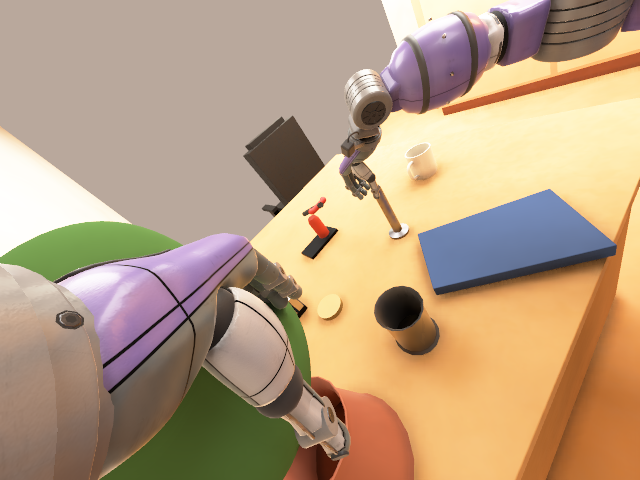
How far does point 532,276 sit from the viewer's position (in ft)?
1.421

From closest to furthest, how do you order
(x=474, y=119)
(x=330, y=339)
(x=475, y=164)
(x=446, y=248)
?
(x=446, y=248), (x=330, y=339), (x=475, y=164), (x=474, y=119)

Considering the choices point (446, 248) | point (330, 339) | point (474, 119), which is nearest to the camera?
point (446, 248)

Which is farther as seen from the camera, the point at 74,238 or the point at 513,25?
the point at 513,25

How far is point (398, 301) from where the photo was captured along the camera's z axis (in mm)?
480

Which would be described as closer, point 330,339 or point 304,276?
point 330,339

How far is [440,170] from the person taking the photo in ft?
2.647

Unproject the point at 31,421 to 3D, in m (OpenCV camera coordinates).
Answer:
(-0.037, 0.023, 0.030)

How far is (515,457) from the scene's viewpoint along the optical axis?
303mm

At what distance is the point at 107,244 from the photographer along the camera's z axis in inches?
5.82

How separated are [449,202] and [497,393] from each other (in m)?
0.481

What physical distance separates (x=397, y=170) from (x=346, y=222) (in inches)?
12.23

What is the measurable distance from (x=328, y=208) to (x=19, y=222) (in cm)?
114.2

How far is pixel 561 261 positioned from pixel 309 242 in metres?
0.721

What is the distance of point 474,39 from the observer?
0.314 meters

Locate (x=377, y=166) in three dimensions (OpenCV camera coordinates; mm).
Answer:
(266, -340, 1094)

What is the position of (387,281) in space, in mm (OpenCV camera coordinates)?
(174, 107, 609)

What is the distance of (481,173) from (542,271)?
0.367 m

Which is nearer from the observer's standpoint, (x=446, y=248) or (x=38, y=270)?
(x=38, y=270)

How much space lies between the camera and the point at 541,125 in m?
0.687

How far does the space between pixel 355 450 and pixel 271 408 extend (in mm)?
284

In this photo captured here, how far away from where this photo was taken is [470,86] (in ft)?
1.164

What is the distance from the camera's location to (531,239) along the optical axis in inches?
17.86
